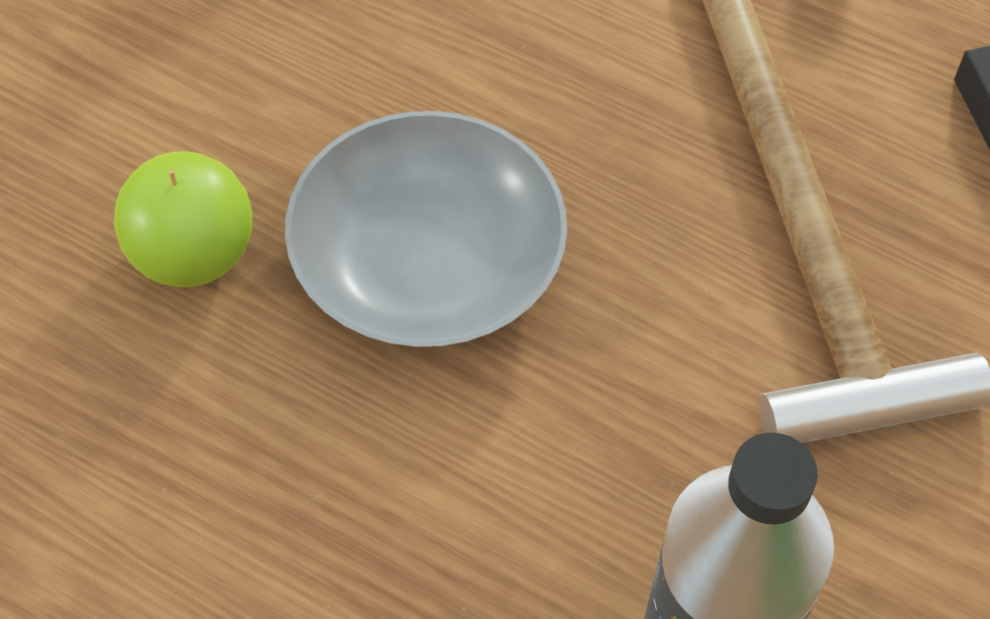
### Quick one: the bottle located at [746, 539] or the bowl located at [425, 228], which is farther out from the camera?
bowl

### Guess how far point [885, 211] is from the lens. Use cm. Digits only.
90.8

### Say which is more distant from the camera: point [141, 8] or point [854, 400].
point [141, 8]

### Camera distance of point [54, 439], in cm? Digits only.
83.3

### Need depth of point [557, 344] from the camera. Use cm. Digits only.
86.4

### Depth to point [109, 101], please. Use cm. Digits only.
93.9

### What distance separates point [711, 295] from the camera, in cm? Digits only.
88.0

